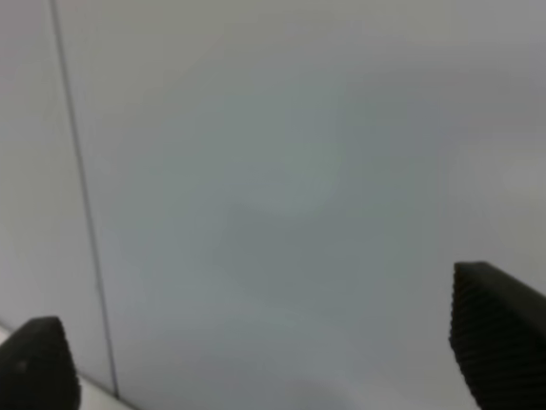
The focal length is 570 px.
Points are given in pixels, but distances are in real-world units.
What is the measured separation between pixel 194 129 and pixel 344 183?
81 millimetres

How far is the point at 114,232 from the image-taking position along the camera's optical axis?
13.33 inches

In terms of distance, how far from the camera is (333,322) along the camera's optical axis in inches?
10.50

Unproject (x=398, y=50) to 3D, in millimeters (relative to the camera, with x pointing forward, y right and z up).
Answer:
(206, 45, 55)

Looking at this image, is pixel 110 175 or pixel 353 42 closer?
pixel 353 42

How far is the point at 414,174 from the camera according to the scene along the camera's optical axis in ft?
0.716

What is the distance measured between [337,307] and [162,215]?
4.29 inches

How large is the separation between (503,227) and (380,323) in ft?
0.237

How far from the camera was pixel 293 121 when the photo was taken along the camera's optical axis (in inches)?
9.50

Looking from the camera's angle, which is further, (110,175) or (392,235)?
(110,175)

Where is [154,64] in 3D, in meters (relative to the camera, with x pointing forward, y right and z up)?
(0.276, -0.056, 0.067)

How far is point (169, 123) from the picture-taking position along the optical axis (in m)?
0.283

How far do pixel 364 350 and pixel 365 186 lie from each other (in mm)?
79

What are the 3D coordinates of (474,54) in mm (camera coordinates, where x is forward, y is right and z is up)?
(192, 67, 50)

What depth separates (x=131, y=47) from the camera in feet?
0.921

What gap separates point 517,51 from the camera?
185 mm

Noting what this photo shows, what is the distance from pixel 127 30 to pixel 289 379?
19.1 centimetres

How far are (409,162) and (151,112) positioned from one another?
0.445 ft

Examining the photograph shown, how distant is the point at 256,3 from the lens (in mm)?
232

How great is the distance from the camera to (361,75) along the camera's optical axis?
0.217 metres
